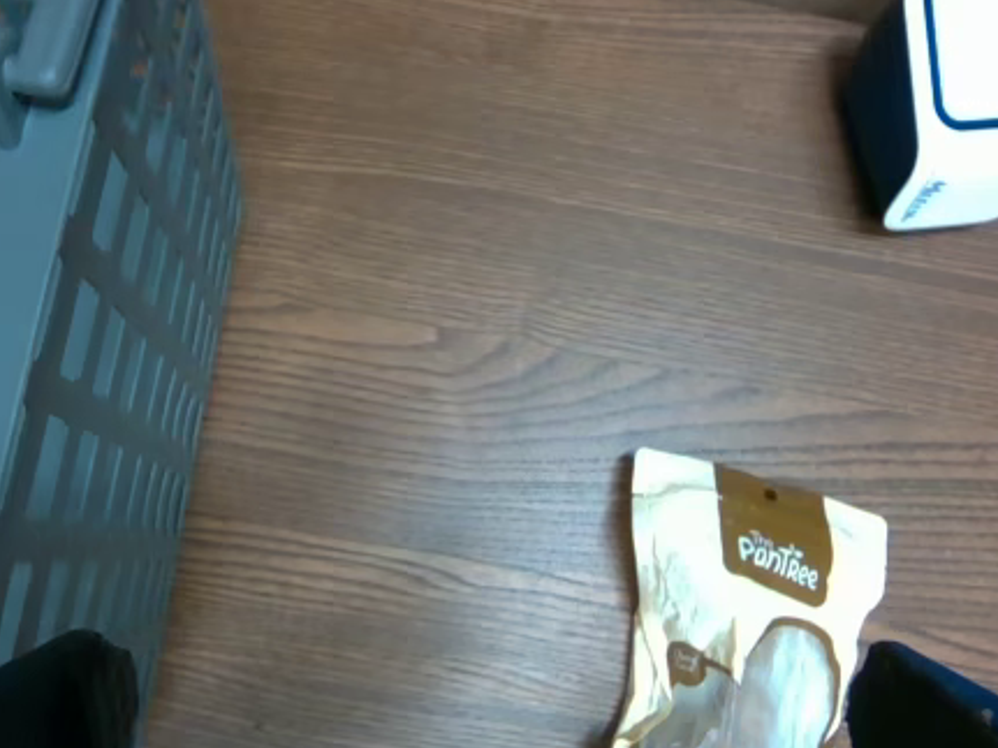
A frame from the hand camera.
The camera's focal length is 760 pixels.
Judged by distance to the camera, the grey basket seen at (10, 369) versus the brown snack pouch seen at (762, 556) is closer.
The sideways direction that takes the gripper toward the brown snack pouch seen at (762, 556) is right.
Toward the grey basket seen at (10, 369), the brown snack pouch seen at (762, 556) must move in the image in this vertical direction: up.
The brown snack pouch seen at (762, 556) lies, in relation to the grey basket seen at (10, 369), on the right side of it in the image.
